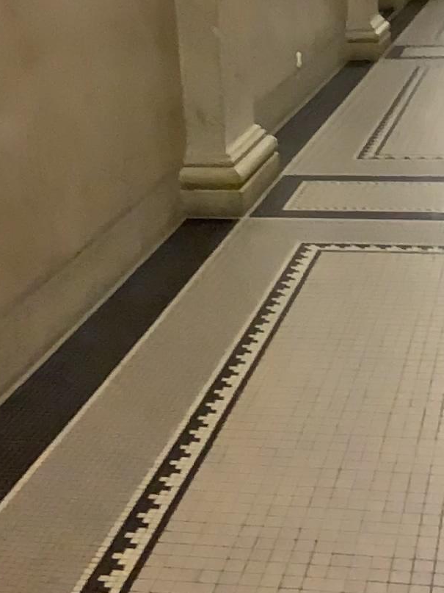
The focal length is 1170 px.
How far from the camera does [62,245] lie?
12.6 feet

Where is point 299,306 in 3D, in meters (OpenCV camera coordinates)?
(0.26, 0.03, 3.98)

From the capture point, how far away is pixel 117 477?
9.71ft

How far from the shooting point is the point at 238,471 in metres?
2.94

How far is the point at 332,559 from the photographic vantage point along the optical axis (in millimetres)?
2546

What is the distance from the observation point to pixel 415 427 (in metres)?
3.09

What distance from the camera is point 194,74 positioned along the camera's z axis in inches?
191

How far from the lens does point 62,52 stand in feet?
12.3

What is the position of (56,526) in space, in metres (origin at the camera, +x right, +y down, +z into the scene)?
(-0.37, 0.51, 2.75)

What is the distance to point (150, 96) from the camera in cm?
468

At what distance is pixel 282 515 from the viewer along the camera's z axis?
2732mm
